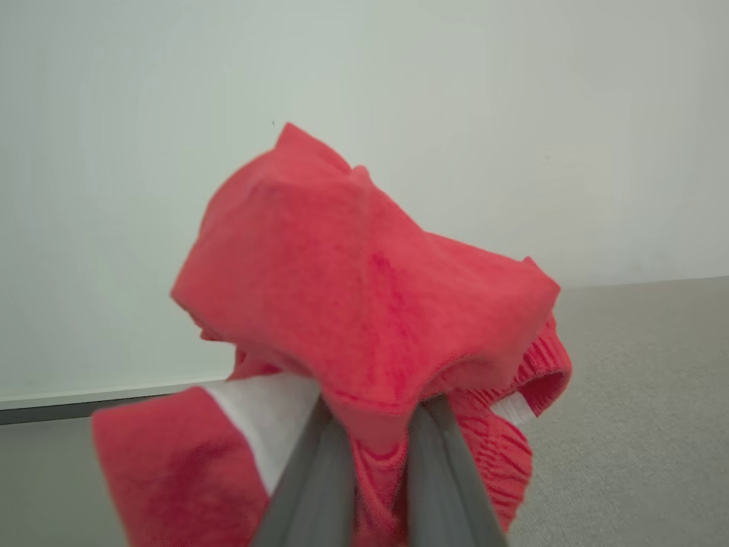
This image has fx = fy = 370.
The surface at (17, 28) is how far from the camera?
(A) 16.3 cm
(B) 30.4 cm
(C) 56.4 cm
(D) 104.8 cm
(C)
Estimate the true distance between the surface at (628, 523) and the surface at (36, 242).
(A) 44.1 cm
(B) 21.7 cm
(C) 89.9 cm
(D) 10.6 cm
(C)
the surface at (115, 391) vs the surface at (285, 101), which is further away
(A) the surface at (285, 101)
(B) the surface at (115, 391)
(B)
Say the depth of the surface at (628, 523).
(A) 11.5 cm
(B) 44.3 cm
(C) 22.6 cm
(C)
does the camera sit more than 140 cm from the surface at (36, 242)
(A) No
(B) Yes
(A)
